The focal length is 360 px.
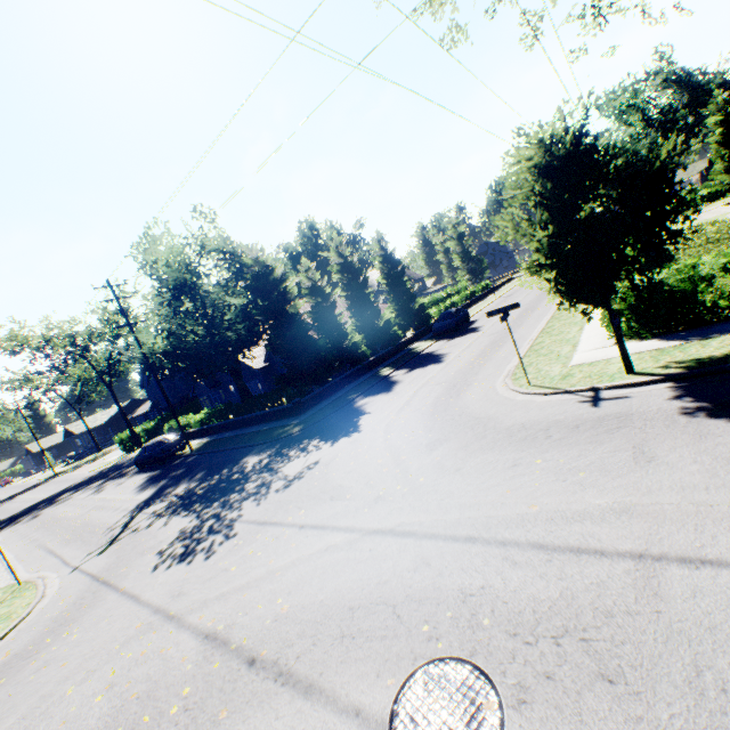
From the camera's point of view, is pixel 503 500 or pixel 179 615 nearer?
pixel 503 500

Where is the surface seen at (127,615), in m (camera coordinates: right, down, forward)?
(-5.01, 5.28, 7.70)

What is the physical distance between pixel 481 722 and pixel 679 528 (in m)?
3.24

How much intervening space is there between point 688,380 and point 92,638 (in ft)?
44.0

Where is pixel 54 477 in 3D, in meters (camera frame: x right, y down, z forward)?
(-43.14, 15.59, 50.66)

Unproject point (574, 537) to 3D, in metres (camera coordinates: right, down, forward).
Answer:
(2.85, 2.35, 4.97)

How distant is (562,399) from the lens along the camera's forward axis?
9.21 meters

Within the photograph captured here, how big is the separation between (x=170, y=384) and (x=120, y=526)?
40036 mm

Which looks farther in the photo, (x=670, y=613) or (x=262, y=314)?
(x=262, y=314)

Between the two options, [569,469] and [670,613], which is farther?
[569,469]

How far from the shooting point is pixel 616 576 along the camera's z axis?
13.8 feet

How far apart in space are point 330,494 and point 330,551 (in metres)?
2.48

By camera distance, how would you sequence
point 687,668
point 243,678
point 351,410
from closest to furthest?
point 687,668
point 243,678
point 351,410

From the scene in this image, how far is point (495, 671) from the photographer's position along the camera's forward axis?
375 centimetres

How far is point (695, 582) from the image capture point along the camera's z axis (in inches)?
150

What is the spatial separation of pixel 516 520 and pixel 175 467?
21492 mm

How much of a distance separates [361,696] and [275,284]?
2164cm

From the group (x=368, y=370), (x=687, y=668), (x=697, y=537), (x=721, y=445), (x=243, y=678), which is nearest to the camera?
(x=687, y=668)

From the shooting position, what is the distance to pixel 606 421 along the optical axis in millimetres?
7480

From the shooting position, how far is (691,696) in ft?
9.74

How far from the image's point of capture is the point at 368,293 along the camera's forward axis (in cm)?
2912

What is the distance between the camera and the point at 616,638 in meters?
3.61

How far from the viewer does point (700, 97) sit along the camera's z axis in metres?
60.1
